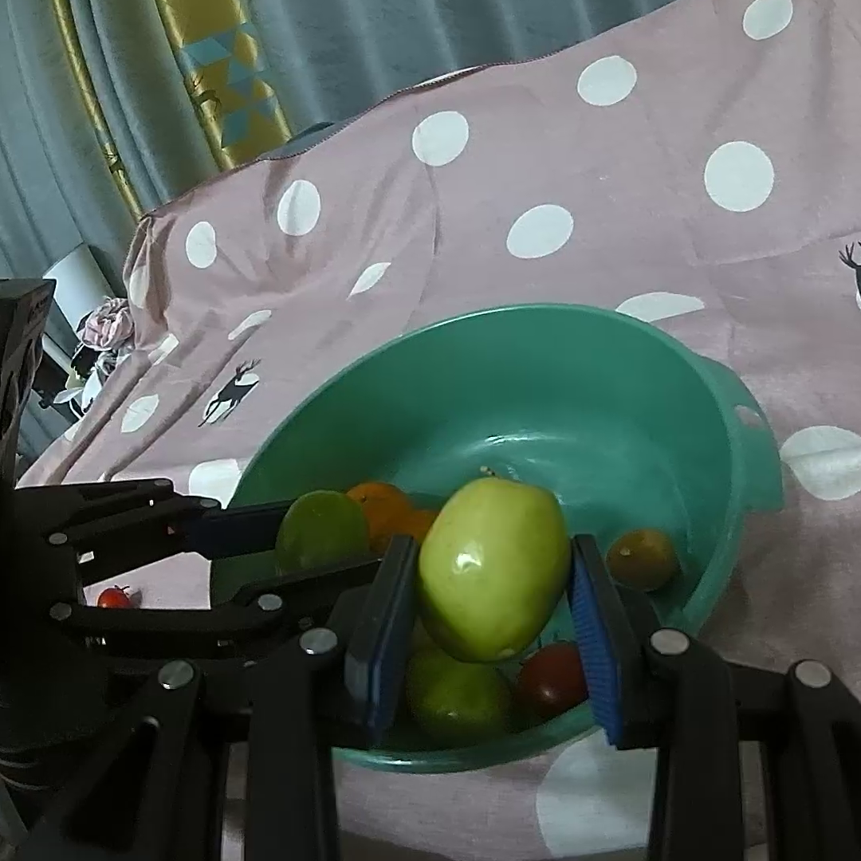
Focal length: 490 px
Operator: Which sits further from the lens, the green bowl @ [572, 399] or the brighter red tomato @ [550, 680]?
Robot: green bowl
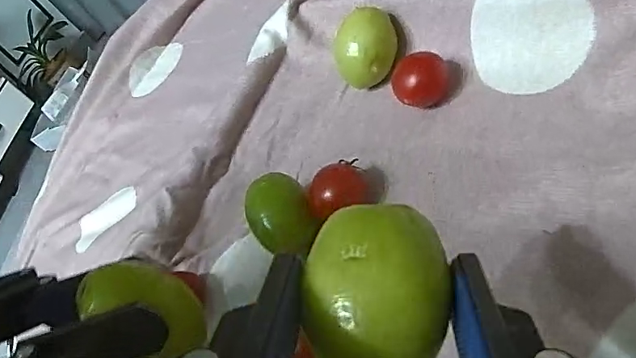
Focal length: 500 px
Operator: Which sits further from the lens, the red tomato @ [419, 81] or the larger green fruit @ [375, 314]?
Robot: red tomato
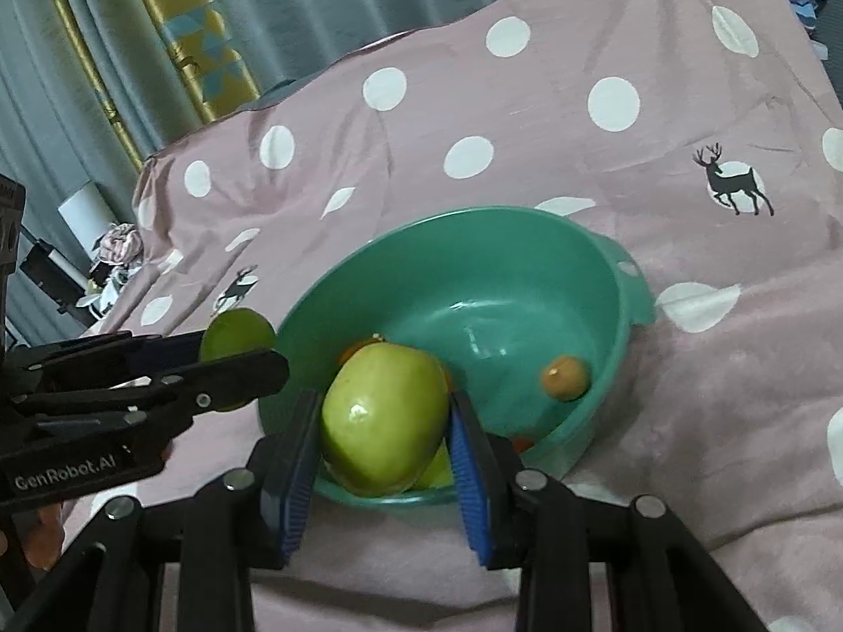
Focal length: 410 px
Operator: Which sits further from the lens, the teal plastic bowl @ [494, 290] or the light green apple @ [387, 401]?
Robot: teal plastic bowl
